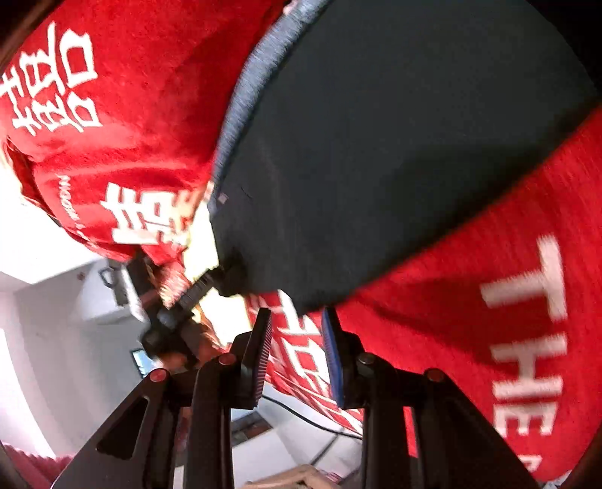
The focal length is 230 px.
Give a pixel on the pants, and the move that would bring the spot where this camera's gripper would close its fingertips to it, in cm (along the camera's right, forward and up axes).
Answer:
[395, 151], offset (4.9, -2.8, 8.9)

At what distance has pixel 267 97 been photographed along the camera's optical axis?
6.78 inches

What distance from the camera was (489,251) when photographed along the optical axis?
0.080 m

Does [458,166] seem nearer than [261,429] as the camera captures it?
Yes

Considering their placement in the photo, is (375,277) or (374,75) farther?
(375,277)

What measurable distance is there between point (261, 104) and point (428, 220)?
177 mm

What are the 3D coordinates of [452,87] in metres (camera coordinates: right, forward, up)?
(0.069, 0.064, 0.074)

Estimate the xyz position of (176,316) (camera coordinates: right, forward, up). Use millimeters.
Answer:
(-115, 195, -58)

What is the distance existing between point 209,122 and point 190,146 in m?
0.059

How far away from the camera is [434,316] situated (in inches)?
4.42

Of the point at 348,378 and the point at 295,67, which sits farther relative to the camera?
the point at 295,67

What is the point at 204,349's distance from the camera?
0.213 metres

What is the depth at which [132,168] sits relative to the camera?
13.29 inches

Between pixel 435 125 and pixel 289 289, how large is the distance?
187 millimetres

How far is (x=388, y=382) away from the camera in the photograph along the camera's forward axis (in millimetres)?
63

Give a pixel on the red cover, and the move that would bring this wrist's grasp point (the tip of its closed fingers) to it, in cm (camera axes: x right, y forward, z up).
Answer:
[489,301], offset (9.4, -4.6, 1.4)

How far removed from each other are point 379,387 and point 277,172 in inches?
7.03

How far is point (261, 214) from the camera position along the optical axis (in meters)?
0.234

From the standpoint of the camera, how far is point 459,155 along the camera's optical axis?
75 mm
